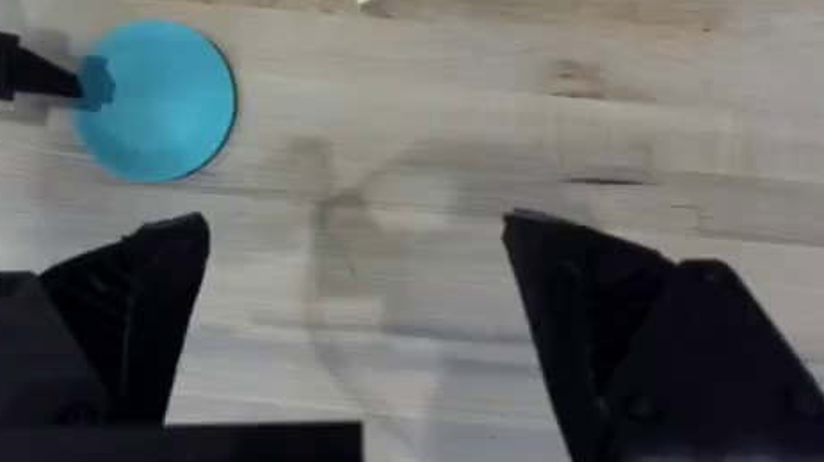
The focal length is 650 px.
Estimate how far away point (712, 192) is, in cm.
46.0
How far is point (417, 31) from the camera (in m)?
0.47
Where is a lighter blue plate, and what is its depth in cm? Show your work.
Location: (155, 112)
Endpoints: (155, 20), (155, 180)
Size in pixels = 180 - 20 = 160 px
Actual size: about 11.4 cm
Depth = focal length * actual size / size in pixels = 650 * 11.4 / 160 = 46.3 cm
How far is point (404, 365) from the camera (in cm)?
46.2
